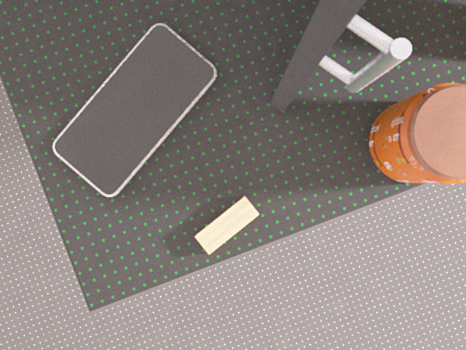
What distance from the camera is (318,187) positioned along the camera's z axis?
677 mm

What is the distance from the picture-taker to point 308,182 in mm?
677

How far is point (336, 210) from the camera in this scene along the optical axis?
2.222 feet

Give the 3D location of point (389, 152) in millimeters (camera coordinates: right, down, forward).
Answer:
(123, -18, 595)

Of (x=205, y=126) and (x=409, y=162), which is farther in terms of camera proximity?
(x=205, y=126)

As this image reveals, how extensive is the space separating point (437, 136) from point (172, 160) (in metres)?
0.249

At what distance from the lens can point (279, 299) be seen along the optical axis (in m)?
1.573

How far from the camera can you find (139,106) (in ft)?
2.197

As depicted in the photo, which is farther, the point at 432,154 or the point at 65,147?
the point at 65,147

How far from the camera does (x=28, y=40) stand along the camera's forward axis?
2.225ft

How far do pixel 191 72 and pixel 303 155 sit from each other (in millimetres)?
124

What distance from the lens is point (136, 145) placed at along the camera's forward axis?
26.35 inches

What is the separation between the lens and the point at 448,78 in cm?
67.8

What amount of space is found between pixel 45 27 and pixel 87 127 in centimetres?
9.9

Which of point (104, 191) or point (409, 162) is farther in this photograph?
point (104, 191)

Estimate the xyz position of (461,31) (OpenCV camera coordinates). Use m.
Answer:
(0.205, -0.128, 0.678)

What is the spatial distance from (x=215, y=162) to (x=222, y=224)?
58mm
